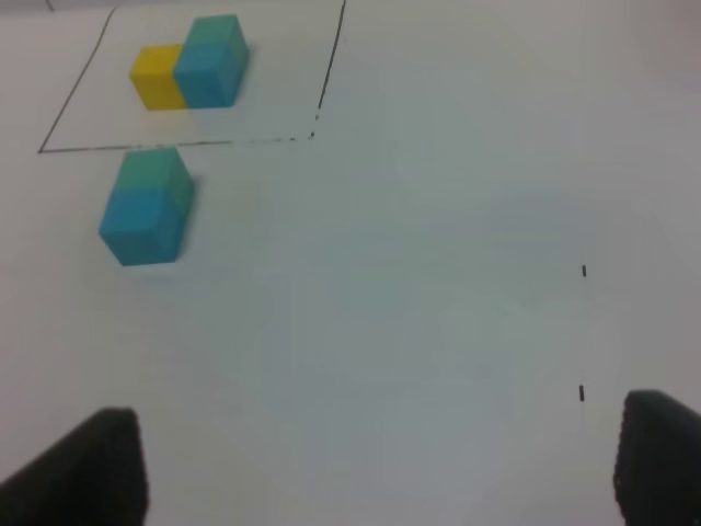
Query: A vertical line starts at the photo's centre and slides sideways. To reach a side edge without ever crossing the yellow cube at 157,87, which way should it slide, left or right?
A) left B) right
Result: B) right
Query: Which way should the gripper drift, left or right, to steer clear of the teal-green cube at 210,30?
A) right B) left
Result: A) right
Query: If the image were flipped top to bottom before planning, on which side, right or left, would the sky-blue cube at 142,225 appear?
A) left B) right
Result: A) left
